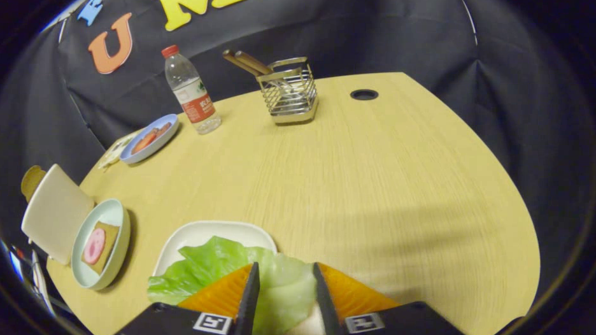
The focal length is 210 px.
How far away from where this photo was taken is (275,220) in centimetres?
20.2

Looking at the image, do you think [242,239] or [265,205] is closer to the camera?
[242,239]

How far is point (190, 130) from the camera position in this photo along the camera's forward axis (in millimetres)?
458

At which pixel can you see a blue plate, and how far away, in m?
[151,137], 0.442 m

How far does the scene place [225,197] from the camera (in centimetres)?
24.7

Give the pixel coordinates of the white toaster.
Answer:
[54,212]

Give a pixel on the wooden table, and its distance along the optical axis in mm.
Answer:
(385, 196), 196 mm

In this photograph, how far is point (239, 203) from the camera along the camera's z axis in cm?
23.3

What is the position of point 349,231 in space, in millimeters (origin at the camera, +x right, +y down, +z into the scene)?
(47, 66, 174)

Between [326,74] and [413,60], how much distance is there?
1.020 ft

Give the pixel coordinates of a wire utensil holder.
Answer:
(290, 91)

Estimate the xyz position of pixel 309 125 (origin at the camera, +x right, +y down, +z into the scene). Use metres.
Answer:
(0.019, -0.080, 0.337)

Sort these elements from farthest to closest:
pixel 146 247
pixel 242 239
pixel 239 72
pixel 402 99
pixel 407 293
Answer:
pixel 239 72
pixel 402 99
pixel 146 247
pixel 242 239
pixel 407 293

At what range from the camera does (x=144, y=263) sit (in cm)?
18.0

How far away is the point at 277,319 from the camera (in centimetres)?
10.6

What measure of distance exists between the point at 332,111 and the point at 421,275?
32.5 centimetres

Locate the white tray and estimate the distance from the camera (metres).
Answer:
(188, 235), 0.199 metres

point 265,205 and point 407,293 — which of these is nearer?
point 407,293

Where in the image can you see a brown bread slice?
[30,180]

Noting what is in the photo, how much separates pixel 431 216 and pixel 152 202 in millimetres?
389

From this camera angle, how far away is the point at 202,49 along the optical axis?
1.746ft

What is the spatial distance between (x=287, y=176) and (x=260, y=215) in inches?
2.71

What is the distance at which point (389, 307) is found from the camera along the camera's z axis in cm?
7.0
